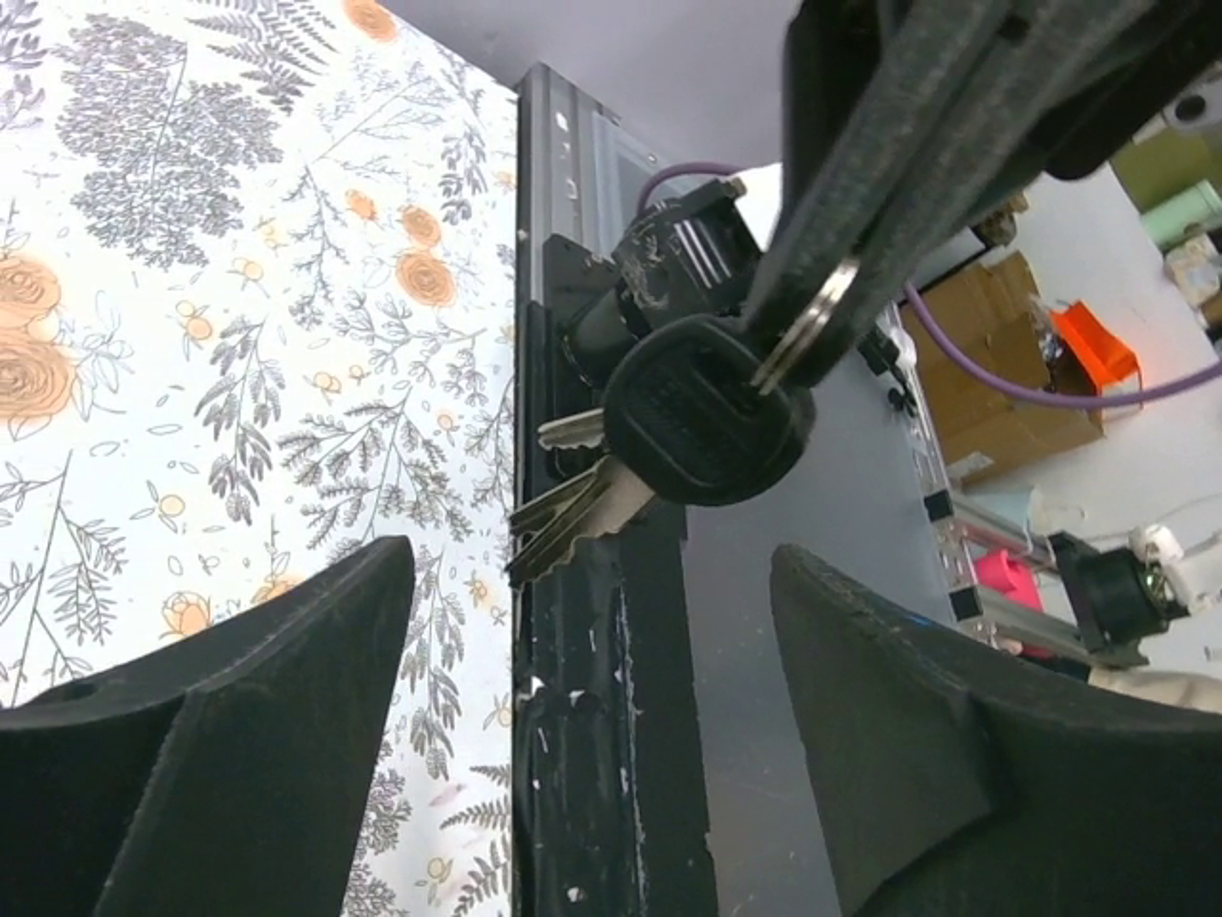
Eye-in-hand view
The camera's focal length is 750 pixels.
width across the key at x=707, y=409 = 2.5 cm
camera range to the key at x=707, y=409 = 9.2 cm
